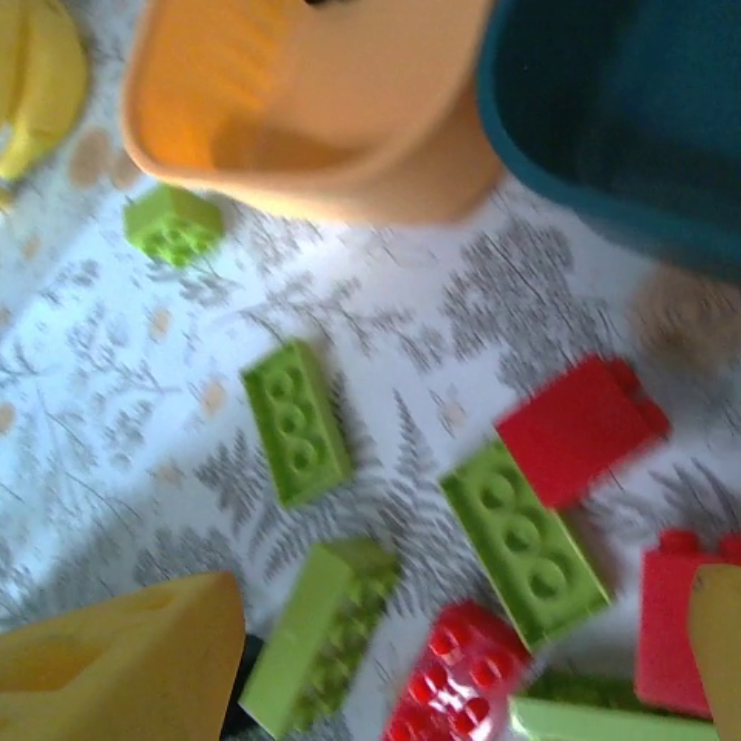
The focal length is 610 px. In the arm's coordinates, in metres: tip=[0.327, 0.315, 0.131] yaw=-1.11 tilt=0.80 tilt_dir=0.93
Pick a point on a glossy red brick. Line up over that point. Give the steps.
Glossy red brick: at (667, 680)
Where the gripper would land: (614, 560)
Error right in the picture ≈ 0.017 m
Error up in the picture ≈ -0.029 m
Picture right, in the arm's axes = (cos(yaw), sin(yaw)) = (cos(-1.11), sin(-1.11)) = (0.445, -0.896)
Picture up, in the arm's axes = (-sin(yaw), cos(yaw)) = (0.896, 0.445)
Move = error right * picture right + error up * picture up = 0.017 * (0.445, -0.896) + (-0.029) * (0.896, 0.445) = (-0.018, -0.028) m
New position = tip + move = (0.327, 0.315) + (-0.018, -0.028) = (0.309, 0.287) m
Length of the move = sqrt((-0.018)^2 + (-0.028)^2) = 0.033 m
Lined up to begin with (within 0.02 m)? 0.033 >= 0.02, so no
